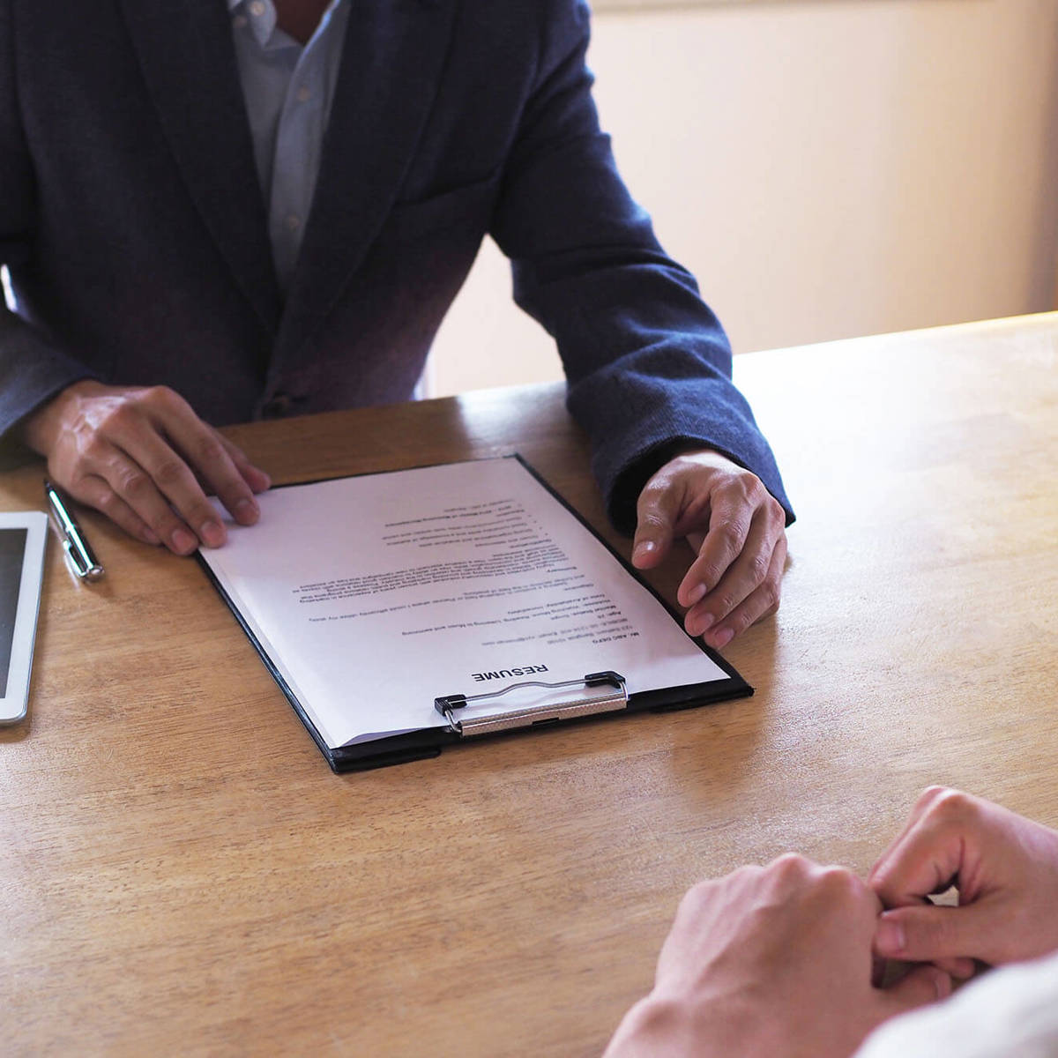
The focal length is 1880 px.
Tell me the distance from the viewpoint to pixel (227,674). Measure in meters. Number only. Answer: 1.010
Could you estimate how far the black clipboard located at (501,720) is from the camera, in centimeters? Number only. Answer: 95.8
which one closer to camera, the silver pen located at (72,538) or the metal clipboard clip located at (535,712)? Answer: metal clipboard clip
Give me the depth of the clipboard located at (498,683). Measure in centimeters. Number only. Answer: 99.0
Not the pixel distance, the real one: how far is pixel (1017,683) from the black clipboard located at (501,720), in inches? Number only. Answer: 11.1
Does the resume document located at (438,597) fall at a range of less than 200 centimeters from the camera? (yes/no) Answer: yes
